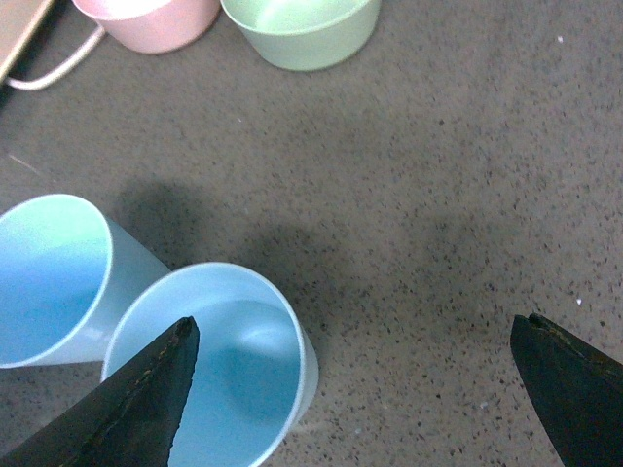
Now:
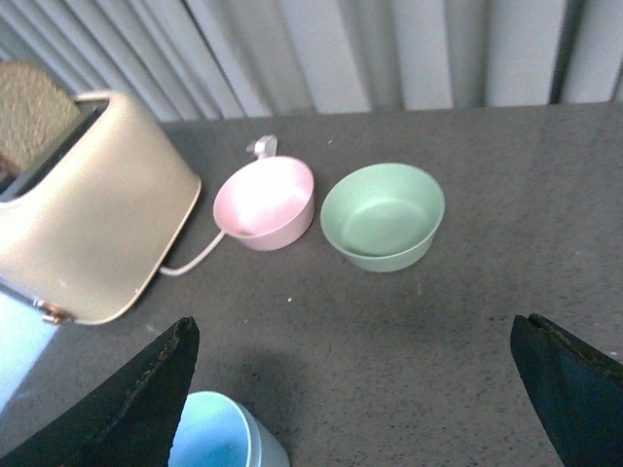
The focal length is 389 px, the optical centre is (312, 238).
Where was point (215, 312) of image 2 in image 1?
[87, 133]
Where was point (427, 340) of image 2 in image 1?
[358, 149]
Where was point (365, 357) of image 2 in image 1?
[277, 174]
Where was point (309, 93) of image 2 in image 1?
out of view
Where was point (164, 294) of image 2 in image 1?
[19, 116]
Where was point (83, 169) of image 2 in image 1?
out of view
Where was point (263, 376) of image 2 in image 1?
[145, 204]
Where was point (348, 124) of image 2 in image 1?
out of view
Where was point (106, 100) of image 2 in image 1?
out of view
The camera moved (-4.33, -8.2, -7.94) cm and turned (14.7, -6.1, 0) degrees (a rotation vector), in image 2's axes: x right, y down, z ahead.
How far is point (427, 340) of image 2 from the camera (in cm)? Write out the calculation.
In image 1: (358, 149)
Lens distortion: small
Corrected for the turn = (358, 149) rotated by (-14.7, 6.1, 0) degrees = (399, 250)
Disparity in y = 250 - 340 = -90 px
Pixels from centre = 250 - 238 = 12 px
Depth = (focal length * move down - pixels from centre * move ahead) / disparity = (389 * (-8.2) - 12 * (-7.94)) / (-90) = (-3189.8 - (-95.28)) / (-90) = -3094.52 / (-90) = 34.4 cm
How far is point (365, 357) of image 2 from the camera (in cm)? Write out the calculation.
In image 1: (277, 174)
Lens distortion: small
Corrected for the turn = (277, 174) rotated by (-14.7, 6.1, 0) degrees = (319, 275)
Disparity in y = 275 - 357 = -82 px
Pixels from centre = 275 - 238 = 37 px
Depth = (focal length * move down - pixels from centre * move ahead) / disparity = (389 * (-8.2) - 37 * (-7.94)) / (-82) = (-3189.8 - (-293.78)) / (-82) = -2896.02 / (-82) = 35.3 cm
